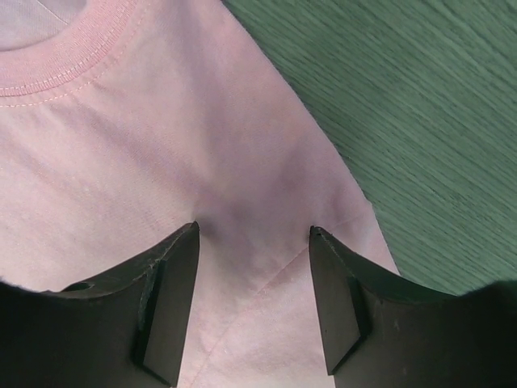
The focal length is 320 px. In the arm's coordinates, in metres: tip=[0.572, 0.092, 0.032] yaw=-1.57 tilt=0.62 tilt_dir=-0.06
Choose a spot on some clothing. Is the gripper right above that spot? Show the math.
Clothing: at (149, 121)
Where the gripper would land: (253, 228)
Offset right in the image ≈ -0.046 m
Offset up in the image ≈ 0.051 m
Image right, in the arm's axes = (cos(yaw), sin(yaw)) = (cos(-1.57), sin(-1.57)) = (0.001, -1.000)
Image up, in the arm's axes = (-sin(yaw), cos(yaw)) = (1.000, 0.001)
Move = offset right * image right + offset up * image up = -0.046 * (0.001, -1.000) + 0.051 * (1.000, 0.001) = (0.051, 0.046) m
Goal = tip + move = (0.572, 0.092) + (0.051, 0.046) = (0.623, 0.138) m
Distance to move = sqrt(0.051^2 + 0.046^2) = 0.069 m
Lined up (within 0.02 m)? 0.069 >= 0.02, so no
